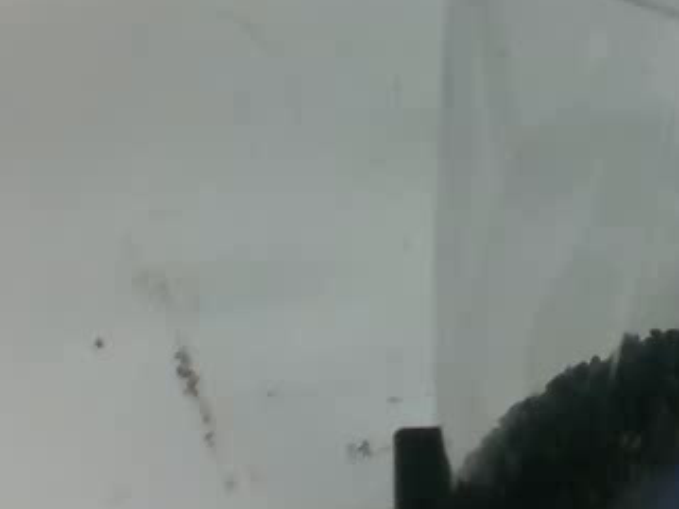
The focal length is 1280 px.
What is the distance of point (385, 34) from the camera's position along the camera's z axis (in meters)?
0.486

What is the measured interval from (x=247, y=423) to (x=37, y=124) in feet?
0.544

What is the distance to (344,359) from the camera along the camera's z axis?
0.376m

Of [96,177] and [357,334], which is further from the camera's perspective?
[96,177]

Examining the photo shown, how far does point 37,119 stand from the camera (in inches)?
18.62

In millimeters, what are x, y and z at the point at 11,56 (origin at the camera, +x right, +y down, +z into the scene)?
(-125, -76, 502)

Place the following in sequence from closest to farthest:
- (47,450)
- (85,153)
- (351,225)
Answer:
(47,450) < (351,225) < (85,153)

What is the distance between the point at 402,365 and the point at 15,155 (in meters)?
0.172

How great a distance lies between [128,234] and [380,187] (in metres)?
0.084

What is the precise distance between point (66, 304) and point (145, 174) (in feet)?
0.201

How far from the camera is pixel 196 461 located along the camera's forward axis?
1.167 ft

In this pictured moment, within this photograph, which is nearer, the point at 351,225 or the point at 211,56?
the point at 351,225

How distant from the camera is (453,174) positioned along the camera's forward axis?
1.400ft

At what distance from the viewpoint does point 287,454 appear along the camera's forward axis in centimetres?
35.4

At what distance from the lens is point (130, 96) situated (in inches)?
18.74

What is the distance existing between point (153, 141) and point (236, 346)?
10.5 cm

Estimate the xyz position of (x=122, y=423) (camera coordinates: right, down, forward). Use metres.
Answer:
(-0.062, 0.048, 0.368)

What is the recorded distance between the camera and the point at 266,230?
1.372 ft

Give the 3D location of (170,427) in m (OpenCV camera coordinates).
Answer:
(-0.048, 0.049, 0.366)

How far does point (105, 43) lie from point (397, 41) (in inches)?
4.47

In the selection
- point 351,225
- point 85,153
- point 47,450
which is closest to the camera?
point 47,450

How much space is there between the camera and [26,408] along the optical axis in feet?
1.236

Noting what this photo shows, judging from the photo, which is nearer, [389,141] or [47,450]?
[47,450]
